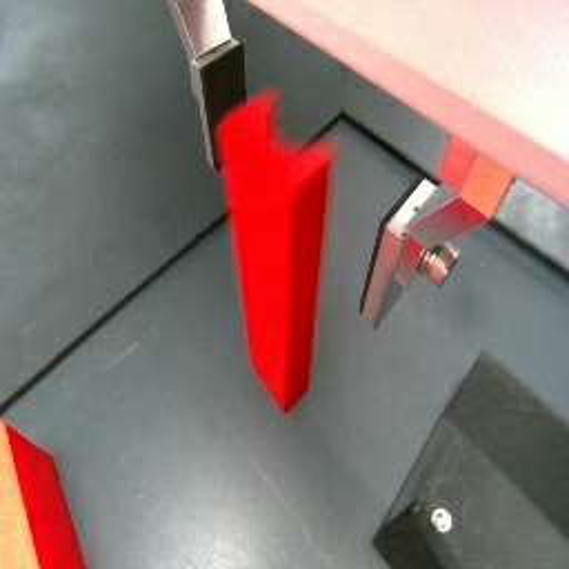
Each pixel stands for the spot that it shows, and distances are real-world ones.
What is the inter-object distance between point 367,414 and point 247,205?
146mm

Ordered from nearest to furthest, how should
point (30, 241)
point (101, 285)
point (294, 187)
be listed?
point (294, 187) < point (30, 241) < point (101, 285)

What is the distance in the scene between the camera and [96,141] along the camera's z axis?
24.8 centimetres

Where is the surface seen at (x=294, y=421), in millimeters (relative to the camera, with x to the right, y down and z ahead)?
(11, 68, 229)

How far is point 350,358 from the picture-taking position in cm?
24.9

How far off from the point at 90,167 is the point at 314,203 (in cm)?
19.6

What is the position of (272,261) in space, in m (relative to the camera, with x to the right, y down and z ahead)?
(-0.002, -0.007, 0.144)

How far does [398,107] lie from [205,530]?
31.7 cm

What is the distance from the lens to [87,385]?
0.787ft

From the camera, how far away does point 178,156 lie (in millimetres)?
280

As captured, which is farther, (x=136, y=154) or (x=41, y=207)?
(x=136, y=154)

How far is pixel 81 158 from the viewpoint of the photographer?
0.800 feet

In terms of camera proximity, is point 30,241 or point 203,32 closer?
point 203,32

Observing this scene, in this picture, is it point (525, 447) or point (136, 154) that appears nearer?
point (525, 447)

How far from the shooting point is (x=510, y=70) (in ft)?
0.191

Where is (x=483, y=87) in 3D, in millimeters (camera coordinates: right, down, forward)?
(36, -26, 61)

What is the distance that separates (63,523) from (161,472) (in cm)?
5.4

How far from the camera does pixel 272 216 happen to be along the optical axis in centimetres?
12.8

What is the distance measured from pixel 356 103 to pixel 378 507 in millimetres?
287

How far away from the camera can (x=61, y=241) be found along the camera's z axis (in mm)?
240

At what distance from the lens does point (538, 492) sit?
197mm

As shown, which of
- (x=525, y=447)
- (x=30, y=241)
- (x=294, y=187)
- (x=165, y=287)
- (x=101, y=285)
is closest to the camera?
(x=294, y=187)

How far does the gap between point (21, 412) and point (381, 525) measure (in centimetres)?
23.9
